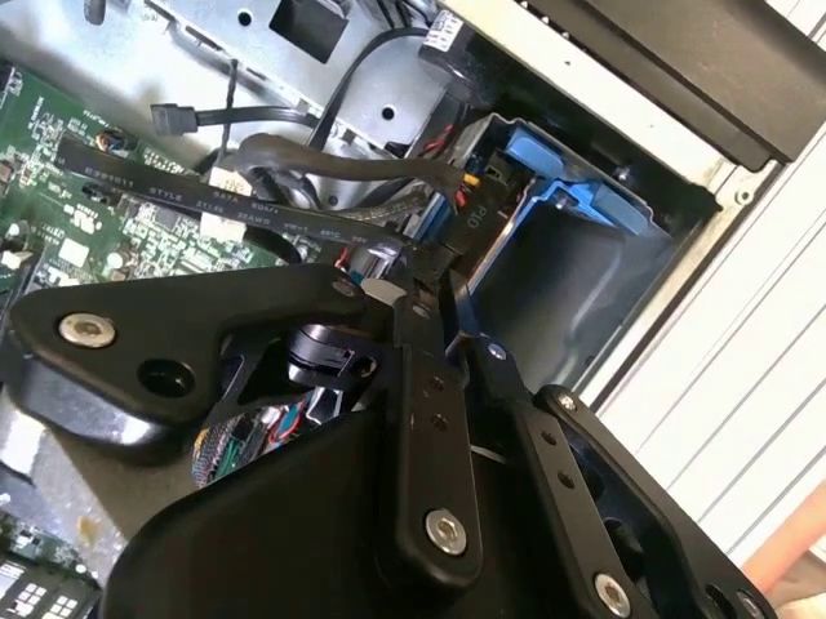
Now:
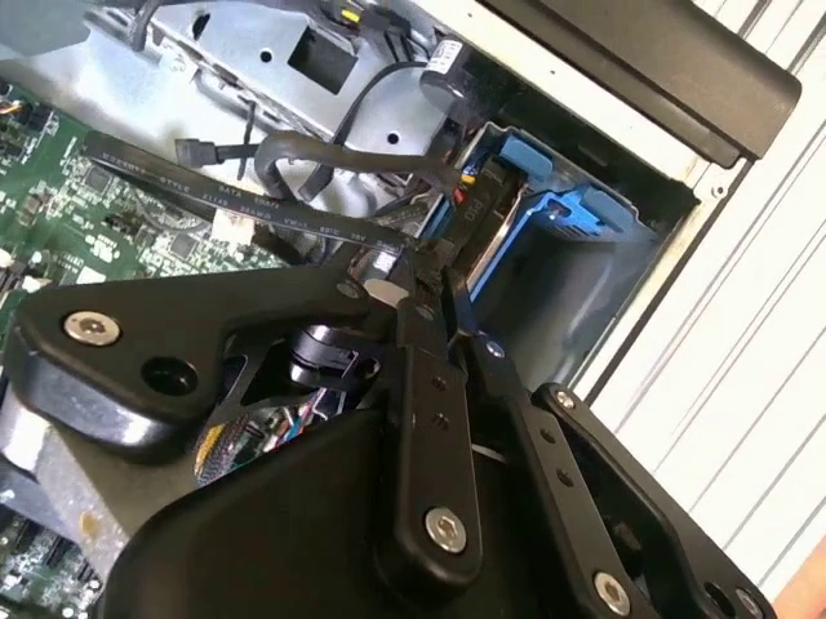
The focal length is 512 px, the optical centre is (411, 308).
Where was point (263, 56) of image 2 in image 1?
[242, 18]
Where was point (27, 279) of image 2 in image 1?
[6, 254]
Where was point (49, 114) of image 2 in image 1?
[10, 70]
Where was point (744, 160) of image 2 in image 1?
[774, 163]
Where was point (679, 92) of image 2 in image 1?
[709, 86]
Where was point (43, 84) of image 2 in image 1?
[1, 35]
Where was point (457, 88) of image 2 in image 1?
[459, 69]
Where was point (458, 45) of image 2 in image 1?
[460, 22]
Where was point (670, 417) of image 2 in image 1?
[667, 384]
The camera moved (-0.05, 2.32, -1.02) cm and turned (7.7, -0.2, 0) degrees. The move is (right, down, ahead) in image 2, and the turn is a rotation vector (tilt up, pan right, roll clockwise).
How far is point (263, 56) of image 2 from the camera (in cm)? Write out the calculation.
In image 1: (242, 18)
Lens distortion: small
With the camera's turn undone = (242, 18) rotated by (-7.7, 0.2, 0) degrees = (254, 103)
Disparity in y = 103 − 56 = 47 px
Pixels from centre = 103 − 308 = -205 px
Depth = (focal length × move down − pixels from centre × move ahead) / disparity = (512 × 2.32 − (-205) × (-1.02)) / 47 = (1187.84 − 209.1) / 47 = 978.74 / 47 = 20.8 cm
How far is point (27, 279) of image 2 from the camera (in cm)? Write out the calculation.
In image 1: (6, 254)
Lens distortion: small
With the camera's turn undone = (6, 254) rotated by (-7.7, 0.2, 0) degrees = (11, 323)
Disparity in y = 323 − 279 = 44 px
Pixels from centre = 323 − 308 = 15 px
Depth = (focal length × move down − pixels from centre × move ahead) / disparity = (512 × 2.32 − 15 × (-1.02)) / 44 = (1187.84 − (-15.3)) / 44 = 1203.14 / 44 = 27.3 cm
